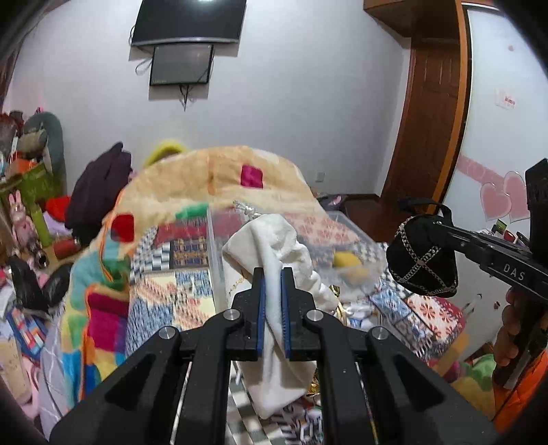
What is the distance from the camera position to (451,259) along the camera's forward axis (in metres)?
0.140

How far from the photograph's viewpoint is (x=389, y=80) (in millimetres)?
1555

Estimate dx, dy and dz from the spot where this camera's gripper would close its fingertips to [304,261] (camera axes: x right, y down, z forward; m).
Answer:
(0.020, -0.009, 0.003)

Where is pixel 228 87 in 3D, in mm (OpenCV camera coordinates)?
(-311, -913, 1211)

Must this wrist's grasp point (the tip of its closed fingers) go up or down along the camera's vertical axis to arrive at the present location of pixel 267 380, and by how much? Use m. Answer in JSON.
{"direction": "down", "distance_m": 0.044}

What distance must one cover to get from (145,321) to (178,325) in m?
0.045

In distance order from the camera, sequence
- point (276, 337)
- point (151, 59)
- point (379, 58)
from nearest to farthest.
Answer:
point (276, 337), point (151, 59), point (379, 58)

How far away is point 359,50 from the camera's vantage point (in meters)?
1.302

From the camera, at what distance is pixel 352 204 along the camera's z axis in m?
2.119

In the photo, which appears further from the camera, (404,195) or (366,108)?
(404,195)

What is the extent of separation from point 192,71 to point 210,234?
1.286 metres

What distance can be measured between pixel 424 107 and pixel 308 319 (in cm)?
229.7

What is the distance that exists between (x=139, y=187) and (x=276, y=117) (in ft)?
3.871

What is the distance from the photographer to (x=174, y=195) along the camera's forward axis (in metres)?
0.625

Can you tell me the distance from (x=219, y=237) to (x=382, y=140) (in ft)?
7.202

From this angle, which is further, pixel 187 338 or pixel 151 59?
pixel 151 59

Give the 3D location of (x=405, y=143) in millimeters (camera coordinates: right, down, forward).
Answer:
(1361, -806, 1776)

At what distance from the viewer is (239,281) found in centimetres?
12.3

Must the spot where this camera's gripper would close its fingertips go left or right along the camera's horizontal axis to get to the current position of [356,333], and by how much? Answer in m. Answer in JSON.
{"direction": "right", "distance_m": 0.032}

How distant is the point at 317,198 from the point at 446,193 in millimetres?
927

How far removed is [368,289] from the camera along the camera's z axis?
0.306 m

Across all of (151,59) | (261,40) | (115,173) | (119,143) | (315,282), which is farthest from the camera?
(261,40)

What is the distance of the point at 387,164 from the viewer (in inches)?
80.75

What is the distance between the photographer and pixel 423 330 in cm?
24.7

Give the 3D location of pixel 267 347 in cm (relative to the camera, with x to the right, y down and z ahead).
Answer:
(-0.4, 6.4, 9.2)

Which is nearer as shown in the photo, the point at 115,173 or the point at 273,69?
the point at 115,173

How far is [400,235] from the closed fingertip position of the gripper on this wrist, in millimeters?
137
